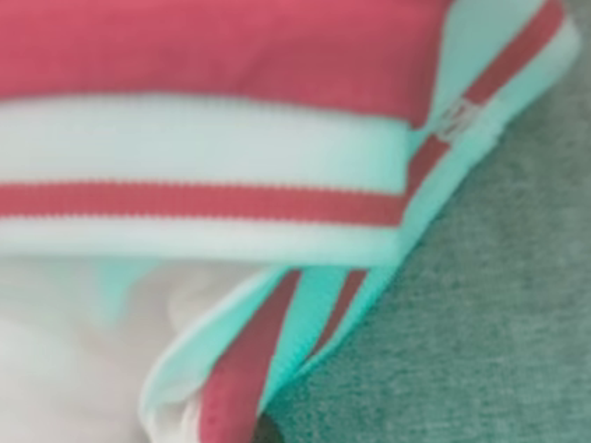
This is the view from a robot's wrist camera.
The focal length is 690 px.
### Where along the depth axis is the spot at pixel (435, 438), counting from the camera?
9.4 centimeters, roughly.

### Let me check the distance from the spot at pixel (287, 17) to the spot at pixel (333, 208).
Looks like 2.3 centimeters.

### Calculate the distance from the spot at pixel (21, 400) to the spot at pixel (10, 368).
About 0.5 centimeters.

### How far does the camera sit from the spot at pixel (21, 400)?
It's 8.7 centimeters away.

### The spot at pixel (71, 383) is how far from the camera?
I'd estimate 8.7 centimeters.

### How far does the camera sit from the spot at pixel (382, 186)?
About 8.1 centimeters.

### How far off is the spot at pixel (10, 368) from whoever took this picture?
The spot at pixel (10, 368) sits about 8.7 centimeters away.

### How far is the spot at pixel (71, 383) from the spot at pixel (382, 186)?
The distance is about 4.6 centimeters.

